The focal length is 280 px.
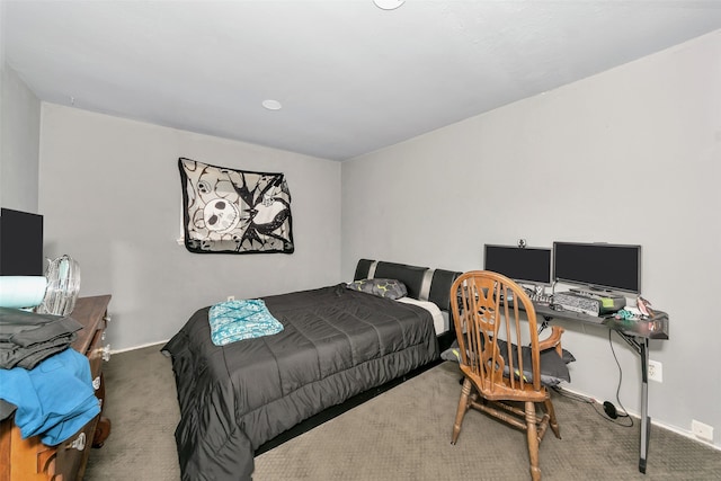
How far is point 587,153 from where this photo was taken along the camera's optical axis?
2078 millimetres

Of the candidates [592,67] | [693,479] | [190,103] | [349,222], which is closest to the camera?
[693,479]

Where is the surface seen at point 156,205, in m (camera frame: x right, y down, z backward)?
(-2.23, -0.38, -3.03)

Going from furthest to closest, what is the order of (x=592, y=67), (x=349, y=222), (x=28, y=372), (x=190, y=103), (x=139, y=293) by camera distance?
(x=349, y=222) > (x=139, y=293) > (x=190, y=103) > (x=592, y=67) > (x=28, y=372)

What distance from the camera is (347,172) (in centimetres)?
441

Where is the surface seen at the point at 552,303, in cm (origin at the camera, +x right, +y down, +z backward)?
(132, 43, -190)

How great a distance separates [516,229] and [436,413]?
1661mm

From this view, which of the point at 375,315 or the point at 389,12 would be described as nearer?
the point at 389,12

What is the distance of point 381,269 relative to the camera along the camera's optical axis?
3574 millimetres

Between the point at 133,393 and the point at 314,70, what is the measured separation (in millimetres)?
2799

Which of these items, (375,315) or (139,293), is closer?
(375,315)

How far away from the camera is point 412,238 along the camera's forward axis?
11.2 feet

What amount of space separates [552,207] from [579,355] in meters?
1.17

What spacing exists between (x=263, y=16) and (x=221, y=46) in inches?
16.6

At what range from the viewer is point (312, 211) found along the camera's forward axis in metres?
4.25

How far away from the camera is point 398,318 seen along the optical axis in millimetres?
2363

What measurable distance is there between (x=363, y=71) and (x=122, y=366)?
3298 millimetres

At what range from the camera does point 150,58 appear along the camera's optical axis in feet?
6.03

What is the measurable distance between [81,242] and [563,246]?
4289mm

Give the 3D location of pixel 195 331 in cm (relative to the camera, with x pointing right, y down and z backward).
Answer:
(-128, 71, -214)

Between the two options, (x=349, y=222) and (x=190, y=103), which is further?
(x=349, y=222)

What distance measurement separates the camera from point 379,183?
386 centimetres

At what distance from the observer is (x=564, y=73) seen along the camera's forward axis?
6.63ft
